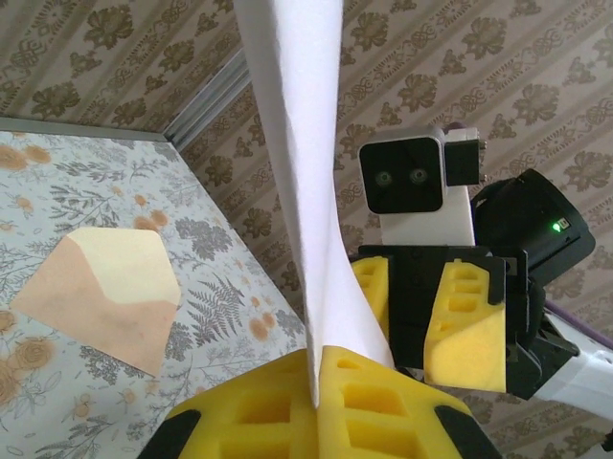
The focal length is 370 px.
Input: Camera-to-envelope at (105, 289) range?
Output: The camera is 432 mm from the envelope at (105, 289).
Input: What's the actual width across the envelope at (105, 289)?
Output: 160 mm, roughly.
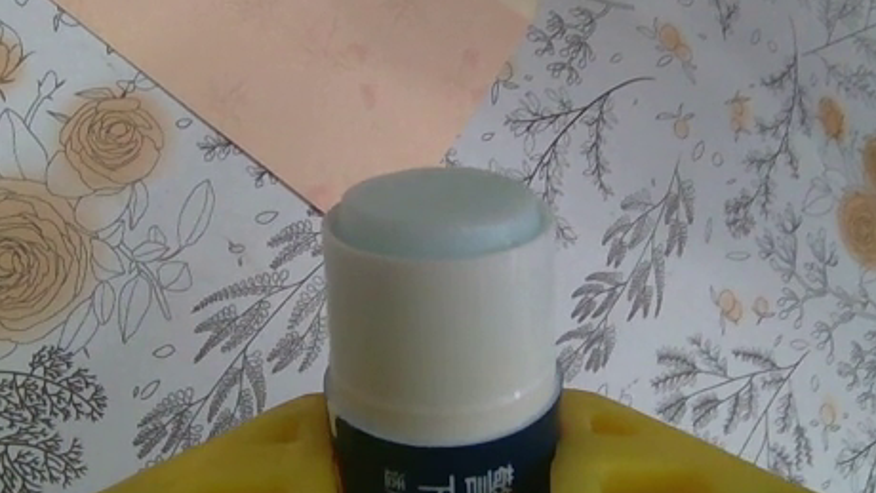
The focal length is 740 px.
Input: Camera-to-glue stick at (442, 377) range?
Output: The camera is 67 mm from the glue stick at (442, 377).
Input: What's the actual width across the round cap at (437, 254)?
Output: 22 mm, roughly.
